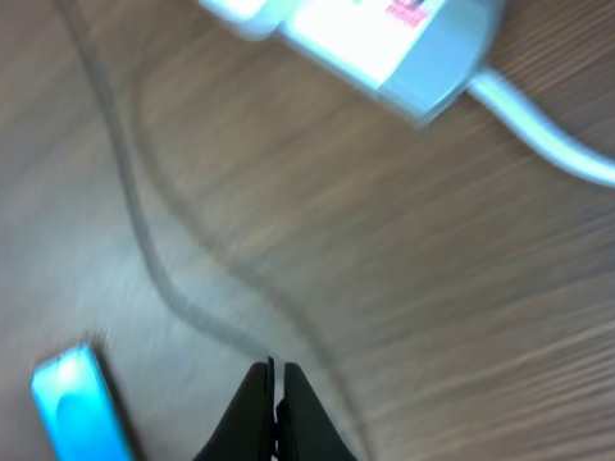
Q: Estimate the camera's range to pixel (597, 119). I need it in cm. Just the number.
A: 22.2
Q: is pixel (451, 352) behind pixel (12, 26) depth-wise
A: No
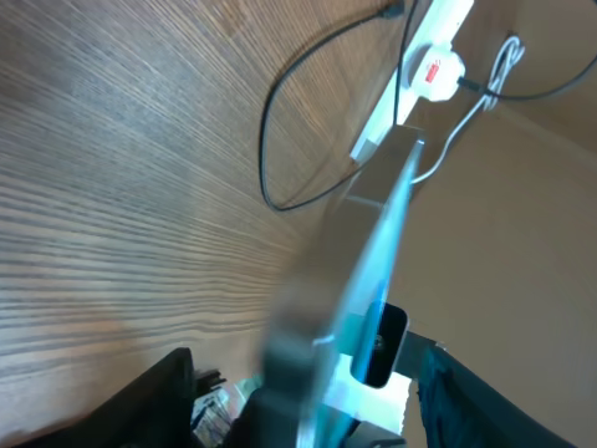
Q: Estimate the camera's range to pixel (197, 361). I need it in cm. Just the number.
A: 51.4
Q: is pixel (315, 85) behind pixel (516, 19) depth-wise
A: No
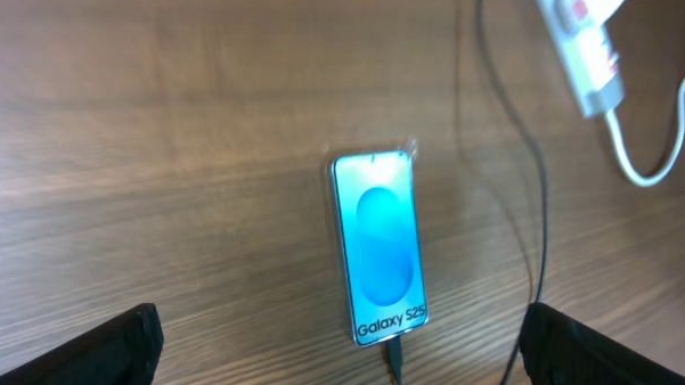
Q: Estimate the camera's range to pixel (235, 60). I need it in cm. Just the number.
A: 25.0
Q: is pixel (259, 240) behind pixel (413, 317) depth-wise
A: No
